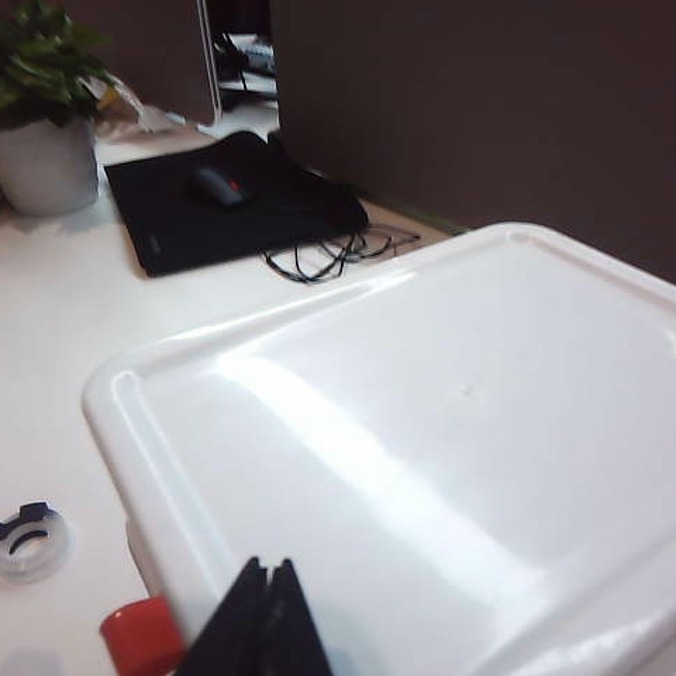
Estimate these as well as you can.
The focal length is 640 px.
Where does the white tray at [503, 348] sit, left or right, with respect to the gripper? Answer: Right.
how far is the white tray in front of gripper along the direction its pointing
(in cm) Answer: 9.7 cm.
